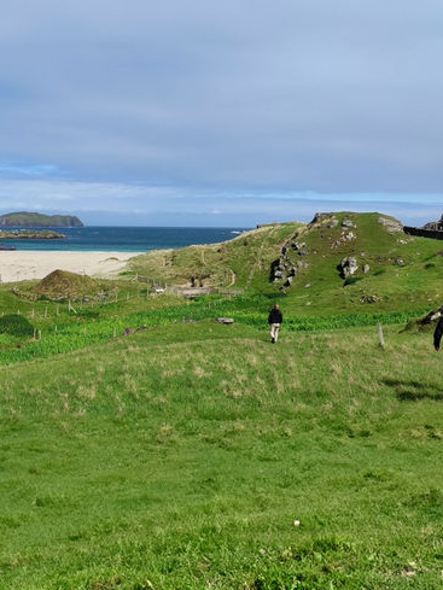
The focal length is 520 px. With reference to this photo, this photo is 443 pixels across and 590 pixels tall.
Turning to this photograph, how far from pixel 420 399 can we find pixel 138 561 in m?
17.4

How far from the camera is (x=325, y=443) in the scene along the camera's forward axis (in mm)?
20606

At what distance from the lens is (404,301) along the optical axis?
62.2 meters

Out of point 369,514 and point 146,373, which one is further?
point 146,373

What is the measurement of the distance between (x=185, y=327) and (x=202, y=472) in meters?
31.7

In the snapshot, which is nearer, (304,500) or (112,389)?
(304,500)

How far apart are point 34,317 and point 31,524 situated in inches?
2280

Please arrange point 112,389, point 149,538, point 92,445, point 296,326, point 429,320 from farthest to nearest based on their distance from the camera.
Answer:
point 296,326 > point 429,320 > point 112,389 > point 92,445 > point 149,538

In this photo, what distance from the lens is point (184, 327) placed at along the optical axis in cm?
4954

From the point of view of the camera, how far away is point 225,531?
451 inches

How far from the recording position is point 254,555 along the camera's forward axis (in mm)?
9764

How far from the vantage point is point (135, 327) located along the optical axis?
59.3 metres

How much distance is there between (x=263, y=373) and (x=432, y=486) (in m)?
14.5

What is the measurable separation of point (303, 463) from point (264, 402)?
659cm

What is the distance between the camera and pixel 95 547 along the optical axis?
11520 mm

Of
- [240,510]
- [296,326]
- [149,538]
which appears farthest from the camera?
[296,326]

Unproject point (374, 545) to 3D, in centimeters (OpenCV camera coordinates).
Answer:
(275, 459, 997)

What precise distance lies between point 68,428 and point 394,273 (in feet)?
208

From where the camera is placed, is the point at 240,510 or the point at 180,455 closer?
the point at 240,510

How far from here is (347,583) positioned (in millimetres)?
8390

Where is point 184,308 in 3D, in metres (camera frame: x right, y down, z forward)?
(-5.54, 1.99, 73.62)

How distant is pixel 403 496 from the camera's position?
1394 cm

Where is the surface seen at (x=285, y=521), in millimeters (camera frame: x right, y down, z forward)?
(1379, 5101, 12010)
